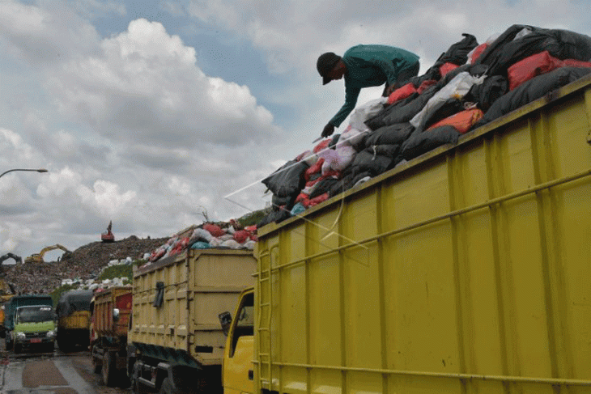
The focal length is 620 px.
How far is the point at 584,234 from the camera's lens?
2.50 meters

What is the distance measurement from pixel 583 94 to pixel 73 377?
57.8ft

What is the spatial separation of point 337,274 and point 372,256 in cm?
48

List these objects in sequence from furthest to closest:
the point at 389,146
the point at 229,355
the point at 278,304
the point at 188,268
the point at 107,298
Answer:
1. the point at 107,298
2. the point at 188,268
3. the point at 229,355
4. the point at 278,304
5. the point at 389,146

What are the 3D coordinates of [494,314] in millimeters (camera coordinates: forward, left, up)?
(2904, -936, -553)

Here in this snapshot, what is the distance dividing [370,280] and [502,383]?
1.23 m

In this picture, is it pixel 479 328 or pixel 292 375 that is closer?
pixel 479 328

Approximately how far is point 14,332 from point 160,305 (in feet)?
64.8

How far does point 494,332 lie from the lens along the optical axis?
9.51ft

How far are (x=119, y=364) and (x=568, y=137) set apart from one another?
14.4 m

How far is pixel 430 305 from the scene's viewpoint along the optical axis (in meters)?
3.35

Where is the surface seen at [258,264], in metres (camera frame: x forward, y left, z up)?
(5.66, 0.34, -0.62)

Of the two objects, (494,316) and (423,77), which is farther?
(423,77)

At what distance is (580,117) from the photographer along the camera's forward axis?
101 inches

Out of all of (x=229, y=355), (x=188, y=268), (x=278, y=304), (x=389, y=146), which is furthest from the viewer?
(x=188, y=268)

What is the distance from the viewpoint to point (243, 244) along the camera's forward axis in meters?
10.4

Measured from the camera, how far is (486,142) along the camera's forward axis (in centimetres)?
307

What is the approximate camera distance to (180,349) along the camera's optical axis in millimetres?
8727

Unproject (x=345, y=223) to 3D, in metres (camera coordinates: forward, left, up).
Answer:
(4.31, -0.35, -0.19)

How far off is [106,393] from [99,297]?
4685 mm

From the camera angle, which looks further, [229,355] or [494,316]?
[229,355]

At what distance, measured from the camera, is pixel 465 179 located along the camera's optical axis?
3.20 m

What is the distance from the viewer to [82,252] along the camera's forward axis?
64.4 meters
